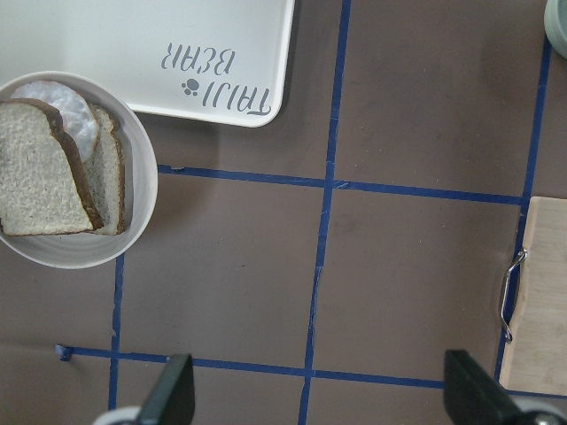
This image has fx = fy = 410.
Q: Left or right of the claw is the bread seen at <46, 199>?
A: left
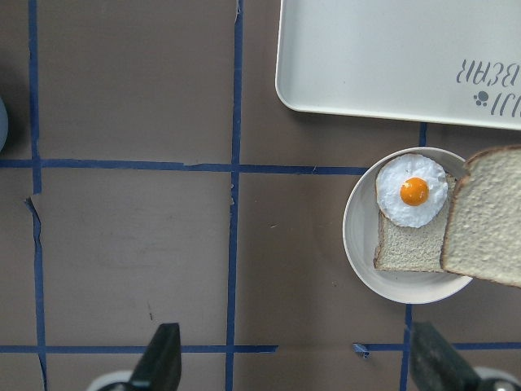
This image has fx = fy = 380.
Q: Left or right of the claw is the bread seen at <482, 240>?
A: right
